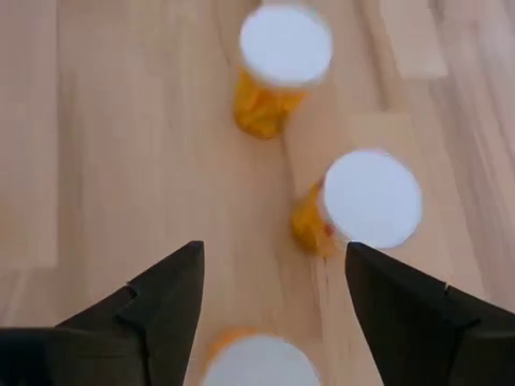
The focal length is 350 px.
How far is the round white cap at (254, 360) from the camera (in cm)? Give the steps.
Actual size ~ 3.6 cm
Endpoints: (214, 360), (309, 360)
Size in pixels = 309 - 214 = 95 px
Distance = focal length * actual size / size in pixels = 350 * 3.6 / 95 = 13.3 cm
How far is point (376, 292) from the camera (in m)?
0.087
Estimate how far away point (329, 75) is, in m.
0.247
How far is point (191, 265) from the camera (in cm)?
8.7
